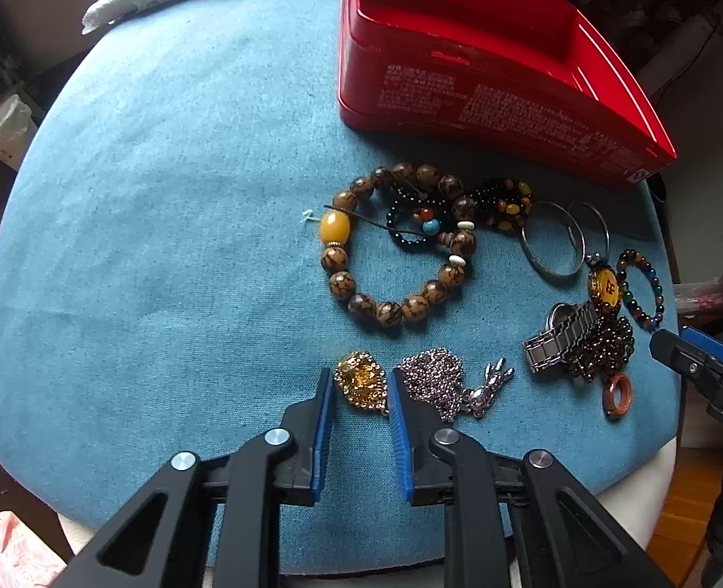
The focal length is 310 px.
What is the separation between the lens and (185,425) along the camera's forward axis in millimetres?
109

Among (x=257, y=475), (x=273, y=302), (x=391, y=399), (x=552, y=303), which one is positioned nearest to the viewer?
(x=257, y=475)

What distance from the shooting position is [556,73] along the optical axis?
8.21 inches

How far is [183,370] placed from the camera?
11.5 cm

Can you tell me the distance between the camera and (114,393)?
106mm

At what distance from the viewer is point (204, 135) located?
0.456 ft

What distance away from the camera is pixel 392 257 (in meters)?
0.140

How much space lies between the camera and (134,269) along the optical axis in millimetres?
120

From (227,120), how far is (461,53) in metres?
0.125

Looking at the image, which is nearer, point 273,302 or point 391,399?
point 391,399

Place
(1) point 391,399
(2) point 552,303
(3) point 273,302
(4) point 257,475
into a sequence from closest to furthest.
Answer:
(4) point 257,475
(1) point 391,399
(3) point 273,302
(2) point 552,303

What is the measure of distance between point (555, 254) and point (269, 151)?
16.7cm

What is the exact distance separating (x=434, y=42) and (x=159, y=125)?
0.157 meters

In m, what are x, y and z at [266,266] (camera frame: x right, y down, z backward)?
(-0.041, -0.012, -0.130)

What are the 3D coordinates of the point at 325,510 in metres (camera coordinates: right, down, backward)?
(-0.015, 0.093, -0.110)

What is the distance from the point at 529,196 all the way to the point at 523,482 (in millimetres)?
135

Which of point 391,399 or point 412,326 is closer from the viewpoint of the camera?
point 391,399

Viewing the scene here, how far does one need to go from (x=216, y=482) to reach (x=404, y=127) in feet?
0.562

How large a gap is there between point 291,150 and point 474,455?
15.1 cm

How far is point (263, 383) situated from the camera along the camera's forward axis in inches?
4.71

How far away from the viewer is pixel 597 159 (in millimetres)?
150

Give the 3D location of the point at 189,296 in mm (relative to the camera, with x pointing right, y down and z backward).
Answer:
(-76, 1, -122)

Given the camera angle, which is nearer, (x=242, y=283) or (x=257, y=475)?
(x=257, y=475)
